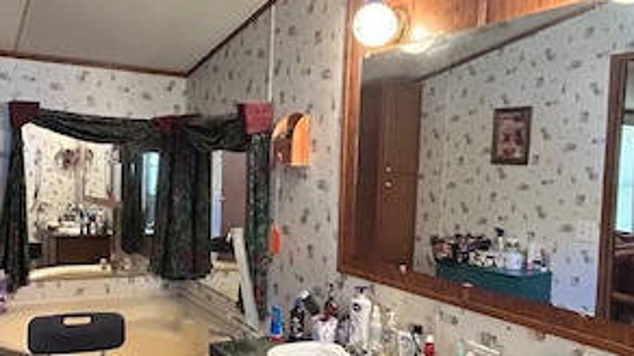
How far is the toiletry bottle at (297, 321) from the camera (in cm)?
235.6
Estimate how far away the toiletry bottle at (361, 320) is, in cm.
208.6
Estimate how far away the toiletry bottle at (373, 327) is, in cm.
207.0
